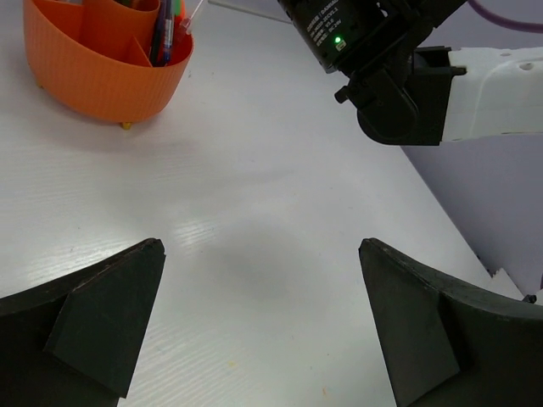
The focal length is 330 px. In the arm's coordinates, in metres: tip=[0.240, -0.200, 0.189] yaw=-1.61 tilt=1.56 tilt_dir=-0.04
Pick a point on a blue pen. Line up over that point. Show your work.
Blue pen: at (168, 27)
Where the gripper would land: (154, 346)
Offset right in the image ≈ -0.078 m (measured parallel to the ground, though from here the point appears right of the landing spot)
Offset up in the image ≈ 0.270 m
Image right, in the arm's axes = (cos(yaw), sin(yaw)) = (cos(-1.61), sin(-1.61)) = (-0.039, -0.999)
Image up, in the arm's axes = (-sin(yaw), cos(yaw)) = (0.999, -0.039)
Move = offset right * image right + offset up * image up = -0.078 * (-0.039, -0.999) + 0.270 * (0.999, -0.039) = (0.273, 0.067) m
Goal = tip + move = (0.240, -0.200) + (0.273, 0.067) = (0.513, -0.133) m
Length of the move = sqrt(0.273^2 + 0.067^2) = 0.281 m
Lined up before the move (within 0.02 m)? 0.281 >= 0.02, so no
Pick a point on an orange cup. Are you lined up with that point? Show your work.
Orange cup: at (110, 25)
Where the gripper would land: (154, 346)
Offset right in the image ≈ -0.121 m
Offset up in the image ≈ 0.235 m
Image right, in the arm's axes = (cos(yaw), sin(yaw)) = (cos(-1.61), sin(-1.61)) = (-0.039, -0.999)
Image up, in the arm's axes = (-sin(yaw), cos(yaw)) = (0.999, -0.039)
Move = offset right * image right + offset up * image up = -0.121 * (-0.039, -0.999) + 0.235 * (0.999, -0.039) = (0.239, 0.112) m
Goal = tip + move = (0.240, -0.200) + (0.239, 0.112) = (0.479, -0.088) m
Length of the move = sqrt(0.239^2 + 0.112^2) = 0.264 m
Lined up (within 0.02 m)? 0.264 >= 0.02, so no
